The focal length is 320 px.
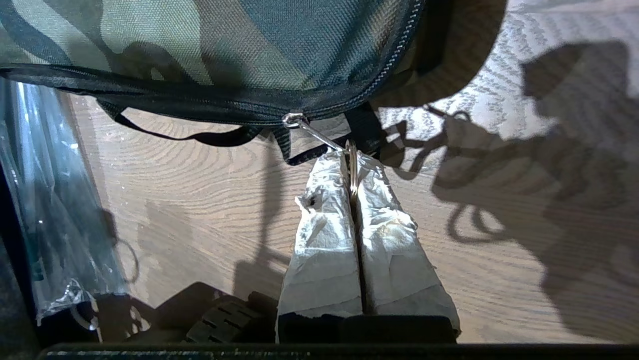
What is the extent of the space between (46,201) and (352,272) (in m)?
0.623

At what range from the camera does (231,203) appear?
401 millimetres

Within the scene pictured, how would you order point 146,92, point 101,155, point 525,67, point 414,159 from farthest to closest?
point 101,155, point 414,159, point 525,67, point 146,92

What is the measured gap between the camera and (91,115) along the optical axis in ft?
1.584

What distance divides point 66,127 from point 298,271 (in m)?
0.582

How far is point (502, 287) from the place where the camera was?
282mm

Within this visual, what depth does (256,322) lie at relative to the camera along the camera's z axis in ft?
1.277

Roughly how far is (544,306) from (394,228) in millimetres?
270

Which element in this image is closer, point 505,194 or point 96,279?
point 505,194

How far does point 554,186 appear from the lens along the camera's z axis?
0.242 m

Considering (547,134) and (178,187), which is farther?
(178,187)

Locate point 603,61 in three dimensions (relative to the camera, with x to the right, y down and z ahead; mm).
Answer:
(185, -78, 209)

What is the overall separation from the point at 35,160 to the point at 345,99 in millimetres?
566

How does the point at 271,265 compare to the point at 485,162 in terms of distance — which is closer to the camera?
the point at 485,162

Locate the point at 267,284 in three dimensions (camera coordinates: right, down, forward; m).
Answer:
(-0.069, 0.133, 0.417)

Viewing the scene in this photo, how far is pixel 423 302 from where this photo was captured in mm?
71

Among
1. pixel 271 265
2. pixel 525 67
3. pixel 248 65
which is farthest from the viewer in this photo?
pixel 271 265

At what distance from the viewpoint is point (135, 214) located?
510 mm

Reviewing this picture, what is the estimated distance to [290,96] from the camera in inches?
5.88

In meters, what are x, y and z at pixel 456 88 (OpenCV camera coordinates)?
(0.106, -0.073, 0.252)

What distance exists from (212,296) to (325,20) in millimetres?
460

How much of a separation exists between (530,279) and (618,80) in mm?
161

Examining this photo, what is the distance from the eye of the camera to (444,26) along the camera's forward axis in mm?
238
